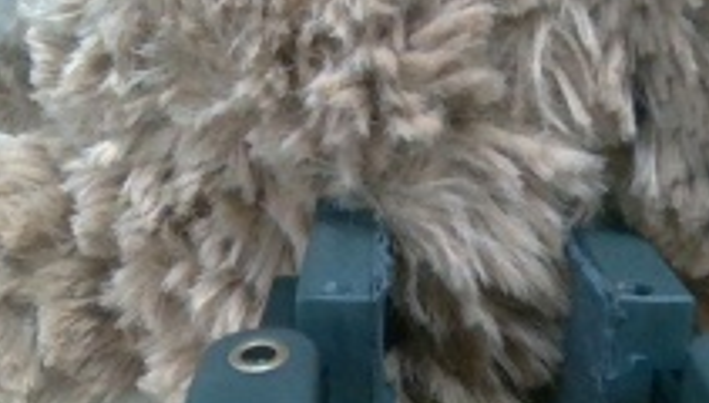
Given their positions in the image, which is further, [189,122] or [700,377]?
[189,122]

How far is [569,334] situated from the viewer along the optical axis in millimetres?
85

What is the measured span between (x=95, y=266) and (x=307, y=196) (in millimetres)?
50

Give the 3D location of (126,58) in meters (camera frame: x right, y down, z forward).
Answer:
(-0.029, -0.018, 0.094)

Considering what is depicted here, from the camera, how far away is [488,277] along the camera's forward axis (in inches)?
3.36

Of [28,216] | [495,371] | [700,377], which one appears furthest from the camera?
[28,216]

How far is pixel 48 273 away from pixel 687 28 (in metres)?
0.102

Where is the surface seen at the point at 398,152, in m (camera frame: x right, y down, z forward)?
(0.005, -0.006, 0.086)

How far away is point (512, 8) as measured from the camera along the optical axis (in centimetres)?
7.8

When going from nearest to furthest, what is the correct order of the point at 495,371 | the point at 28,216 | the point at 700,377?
the point at 700,377 → the point at 495,371 → the point at 28,216

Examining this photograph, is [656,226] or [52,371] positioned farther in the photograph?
[52,371]

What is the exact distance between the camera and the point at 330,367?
77mm

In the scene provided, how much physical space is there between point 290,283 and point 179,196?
1.9 centimetres

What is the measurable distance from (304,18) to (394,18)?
0.036ft

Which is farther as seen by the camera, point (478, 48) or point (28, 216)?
point (28, 216)

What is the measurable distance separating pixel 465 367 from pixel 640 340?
0.024 meters

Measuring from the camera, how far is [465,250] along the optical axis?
0.085 metres

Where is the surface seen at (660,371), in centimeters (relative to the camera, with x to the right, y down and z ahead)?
(3.2, 1.8, 7.4)

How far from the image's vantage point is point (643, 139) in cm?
8.2

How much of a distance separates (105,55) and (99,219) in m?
0.022

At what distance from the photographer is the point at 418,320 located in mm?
91

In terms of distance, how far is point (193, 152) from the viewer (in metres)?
0.094

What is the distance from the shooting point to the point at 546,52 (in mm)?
80
